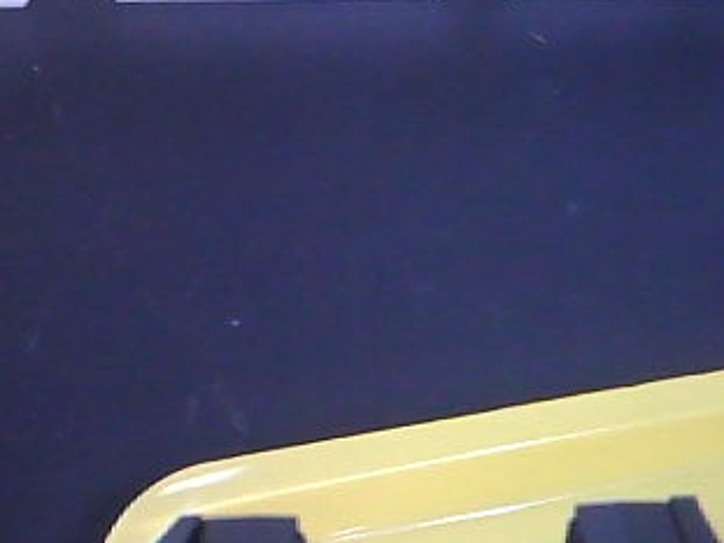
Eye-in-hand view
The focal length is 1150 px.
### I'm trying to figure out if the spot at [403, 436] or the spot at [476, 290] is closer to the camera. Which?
The spot at [403, 436].

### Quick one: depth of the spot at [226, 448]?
0.372 m.

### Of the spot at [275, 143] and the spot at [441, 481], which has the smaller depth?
The spot at [441, 481].

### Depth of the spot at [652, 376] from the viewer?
0.402 m.

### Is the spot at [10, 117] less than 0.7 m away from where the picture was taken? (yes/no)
Yes.

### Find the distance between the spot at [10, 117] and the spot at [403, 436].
0.188 m.

